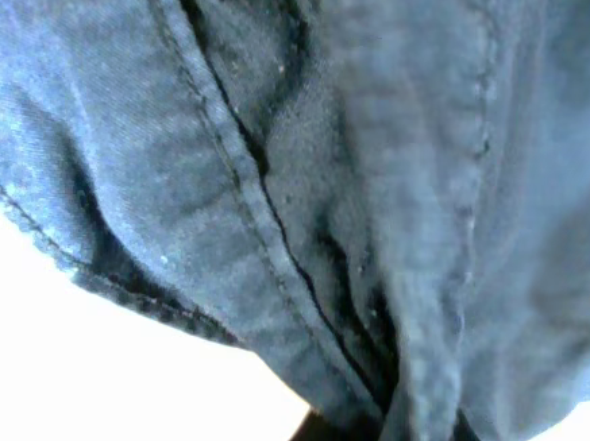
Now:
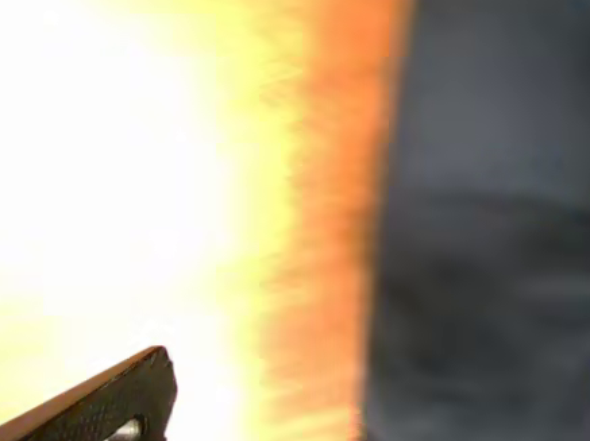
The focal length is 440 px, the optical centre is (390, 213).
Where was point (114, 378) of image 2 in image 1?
on the gripper
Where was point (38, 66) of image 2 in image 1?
out of view
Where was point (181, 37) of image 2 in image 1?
out of view
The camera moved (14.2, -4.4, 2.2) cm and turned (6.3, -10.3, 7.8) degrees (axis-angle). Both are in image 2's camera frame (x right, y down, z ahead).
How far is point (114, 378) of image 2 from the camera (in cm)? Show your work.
In image 1: it moves with the camera, so can't triangulate
Estimated depth: about 7.6 cm
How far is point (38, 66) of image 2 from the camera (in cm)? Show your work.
In image 1: out of view, so can't triangulate
Estimated depth: about 14.4 cm
